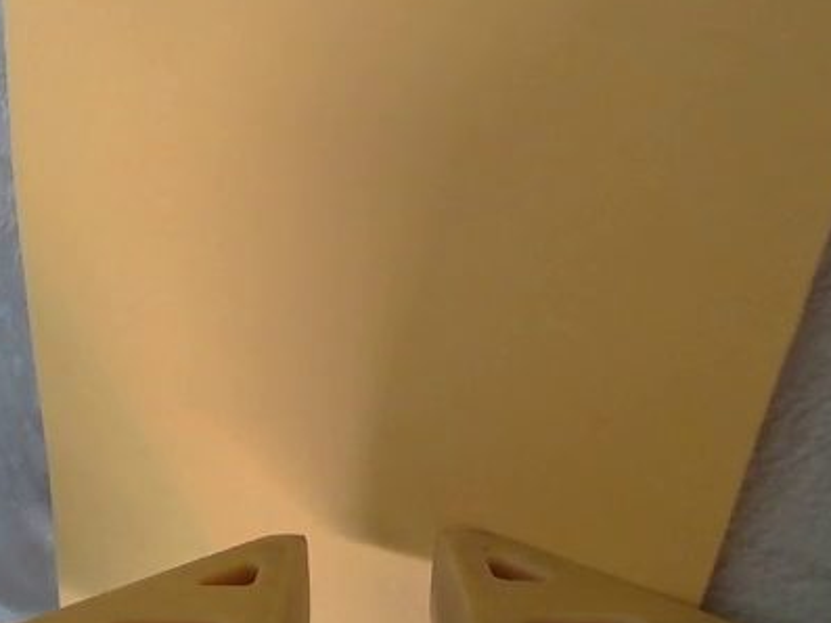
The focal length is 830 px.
Q1. how far sideways is the thin bright orange paper sheet at pixel (442, 97) from the tool tip
(in millimetres) Return JSON. Positive means right.
A1. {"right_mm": 5}

Q2. To get the thin bright orange paper sheet at pixel (442, 97) straight ahead of the gripper, up or down in its camera view? Return JSON.
A2. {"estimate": "up"}

Q3. How far from the camera would you say the thin bright orange paper sheet at pixel (442, 97) is, in millimetres? Return JSON.
A3. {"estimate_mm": 73}

